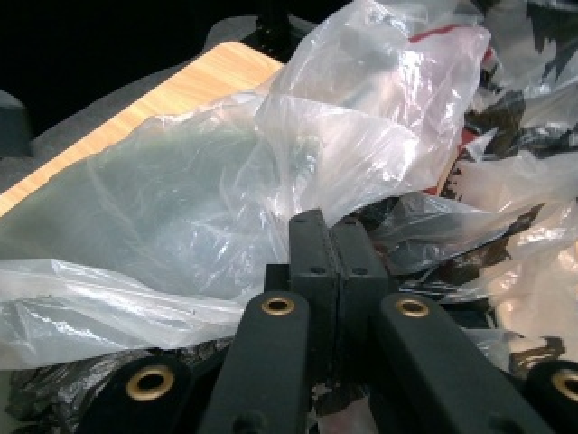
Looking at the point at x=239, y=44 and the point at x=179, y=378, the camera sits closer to the point at x=179, y=378.
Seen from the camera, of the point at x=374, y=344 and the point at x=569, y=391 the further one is the point at x=374, y=344.
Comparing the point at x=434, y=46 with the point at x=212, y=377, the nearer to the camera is the point at x=212, y=377.
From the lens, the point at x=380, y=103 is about 6.6 inches away.
